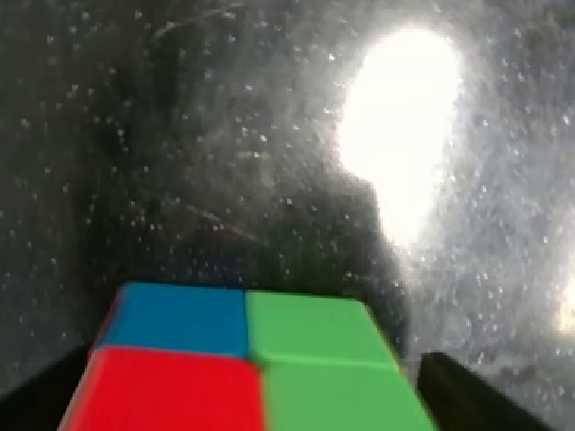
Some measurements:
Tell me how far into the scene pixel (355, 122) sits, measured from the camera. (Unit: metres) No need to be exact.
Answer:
Approx. 0.09 meters
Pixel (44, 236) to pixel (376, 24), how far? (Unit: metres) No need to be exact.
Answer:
Approx. 0.08 meters
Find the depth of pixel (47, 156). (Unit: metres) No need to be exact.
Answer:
Approx. 0.09 meters
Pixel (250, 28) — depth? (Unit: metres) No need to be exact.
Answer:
Approx. 0.09 meters
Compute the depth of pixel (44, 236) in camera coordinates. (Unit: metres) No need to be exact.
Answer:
Approx. 0.09 meters
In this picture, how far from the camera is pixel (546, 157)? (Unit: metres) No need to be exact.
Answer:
Approx. 0.10 meters
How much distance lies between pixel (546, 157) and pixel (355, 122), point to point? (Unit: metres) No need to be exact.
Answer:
Approx. 0.04 meters
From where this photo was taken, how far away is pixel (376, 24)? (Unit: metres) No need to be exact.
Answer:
Approx. 0.09 meters
